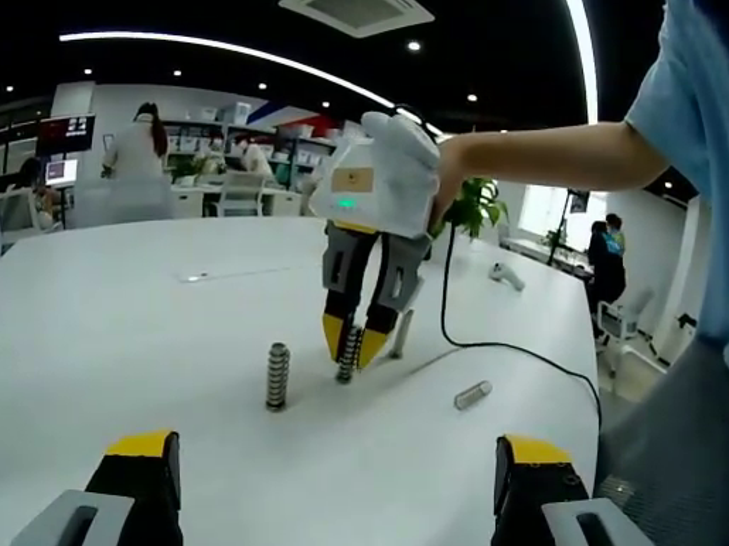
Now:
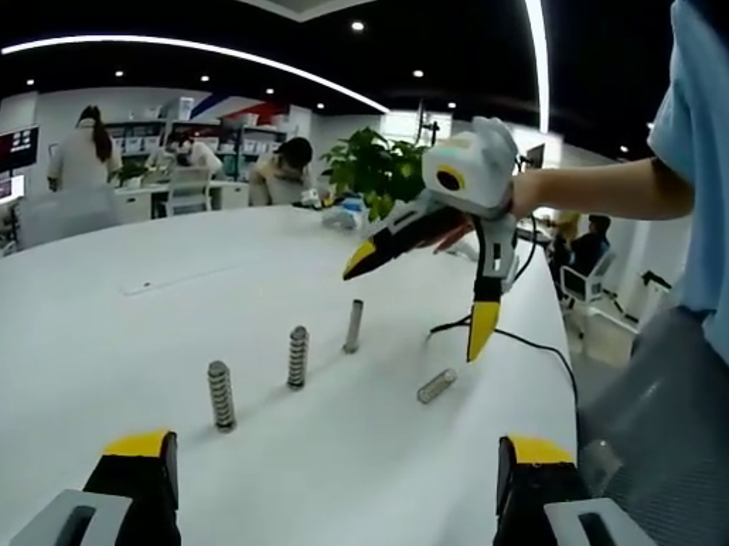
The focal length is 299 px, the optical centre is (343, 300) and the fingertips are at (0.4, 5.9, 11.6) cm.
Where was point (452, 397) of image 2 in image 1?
[484, 408]
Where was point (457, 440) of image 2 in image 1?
[487, 446]
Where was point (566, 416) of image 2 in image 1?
[589, 438]
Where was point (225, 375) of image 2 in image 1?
[285, 357]
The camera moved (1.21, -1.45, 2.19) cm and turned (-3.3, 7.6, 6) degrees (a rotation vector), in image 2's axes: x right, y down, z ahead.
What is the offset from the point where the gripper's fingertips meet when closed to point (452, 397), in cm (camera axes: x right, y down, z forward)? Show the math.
Match in image 1: (484, 408)
Lens distortion: too large to triangulate
Depth ≈ 26.3 cm
Right of the camera ≈ 10.4 cm
Down from the camera ≈ 9.2 cm
From the fingertips = (right, down, depth) - fingertips = (10.4, 9.2, 26.3) - (0.4, 5.9, 11.6) = (10.0, 3.3, 14.7) cm
Between the fingers? no
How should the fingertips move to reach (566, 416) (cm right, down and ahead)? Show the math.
Match in image 1: (589, 438)
Lens distortion: too large to triangulate
Depth ≈ 23.4 cm
Right of the camera ≈ 23.6 cm
Down from the camera ≈ 12.3 cm
From the fingertips = (right, down, depth) - fingertips = (23.6, 12.3, 23.4) - (0.4, 5.9, 11.6) = (23.2, 6.4, 11.8) cm
Between the fingers? no
